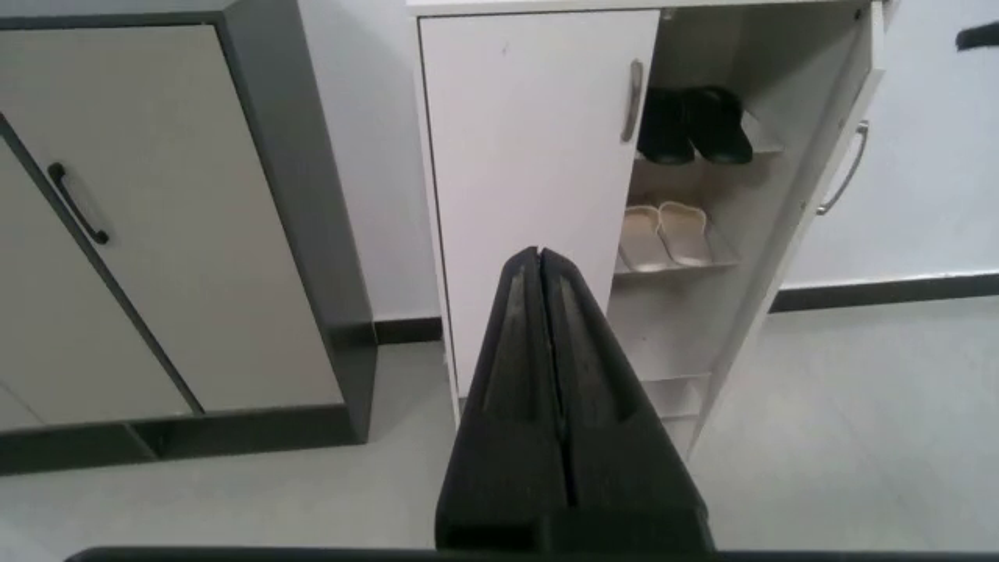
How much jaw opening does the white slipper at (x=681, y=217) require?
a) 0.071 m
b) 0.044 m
a
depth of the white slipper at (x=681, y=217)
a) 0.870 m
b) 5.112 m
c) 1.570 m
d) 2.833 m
a
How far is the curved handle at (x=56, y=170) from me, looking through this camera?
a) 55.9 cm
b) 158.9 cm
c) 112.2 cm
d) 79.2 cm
a
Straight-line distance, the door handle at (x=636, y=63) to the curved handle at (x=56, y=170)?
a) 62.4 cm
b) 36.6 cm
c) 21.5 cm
a
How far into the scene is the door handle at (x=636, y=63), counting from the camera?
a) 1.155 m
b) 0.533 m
b
